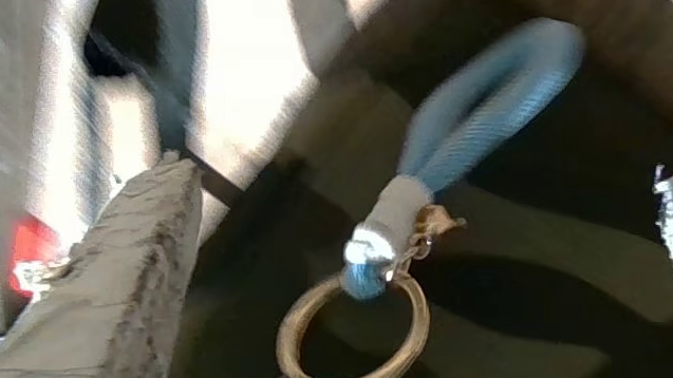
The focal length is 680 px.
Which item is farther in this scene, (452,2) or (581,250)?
(452,2)

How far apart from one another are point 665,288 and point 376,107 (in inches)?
3.42

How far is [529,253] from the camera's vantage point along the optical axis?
16.2cm

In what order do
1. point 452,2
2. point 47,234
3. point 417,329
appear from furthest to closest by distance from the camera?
point 47,234
point 452,2
point 417,329

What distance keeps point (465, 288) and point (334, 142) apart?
0.050m

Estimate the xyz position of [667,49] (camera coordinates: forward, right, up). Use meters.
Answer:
(0.203, 0.100, 0.042)

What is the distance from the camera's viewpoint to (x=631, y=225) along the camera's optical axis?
0.568 feet

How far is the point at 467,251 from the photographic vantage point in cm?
15.9

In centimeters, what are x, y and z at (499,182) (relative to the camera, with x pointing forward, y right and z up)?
(17.3, 4.2, 0.2)

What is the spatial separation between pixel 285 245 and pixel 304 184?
1.8cm

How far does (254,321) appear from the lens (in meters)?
0.142

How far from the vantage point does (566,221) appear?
170 millimetres

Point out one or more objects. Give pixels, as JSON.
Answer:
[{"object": "gold ring", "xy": [351, 346]}]

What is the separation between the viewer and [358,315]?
0.143 m

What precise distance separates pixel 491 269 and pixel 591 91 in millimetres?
84

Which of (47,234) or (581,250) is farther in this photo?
(47,234)

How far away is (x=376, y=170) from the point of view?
0.556 feet

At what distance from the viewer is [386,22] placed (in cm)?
25.2
